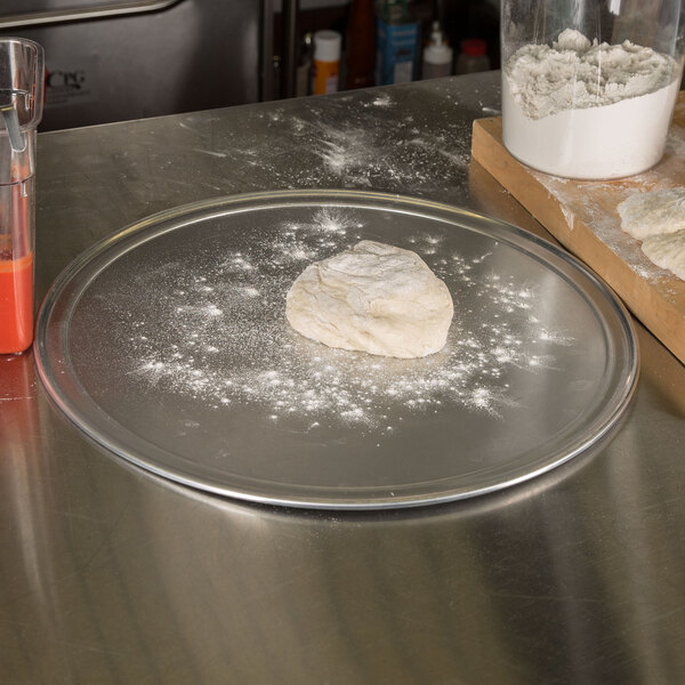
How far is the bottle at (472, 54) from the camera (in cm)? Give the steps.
Endpoints: (472, 38), (472, 73)
Actual size ≈ 7.6 cm
Size in the image = 73 - 38 = 35 px
Focal length ≈ 960 px
Depth = focal length × actual size / size in the image = 960 × 7.6 / 35 = 208.5 cm
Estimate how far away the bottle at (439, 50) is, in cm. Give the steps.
Endpoints: (437, 20), (434, 78)
Actual size ≈ 12.4 cm
Size in the image = √((437 - 434)² + (78 - 20)²) = 58 px
Depth = focal length × actual size / size in the image = 960 × 12.4 / 58 = 205.2 cm
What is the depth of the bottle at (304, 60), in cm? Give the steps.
Endpoints: (306, 33), (303, 96)
Actual size ≈ 13.5 cm
Size in the image = √((306 - 303)² + (96 - 33)²) = 63 px
Depth = focal length × actual size / size in the image = 960 × 13.5 / 63 = 205.7 cm
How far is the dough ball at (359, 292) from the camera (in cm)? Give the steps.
Endpoints: (285, 302), (453, 302)
Actual size ≈ 14.5 cm
Size in the image = 453 - 285 = 168 px
Depth = focal length × actual size / size in the image = 960 × 14.5 / 168 = 82.9 cm
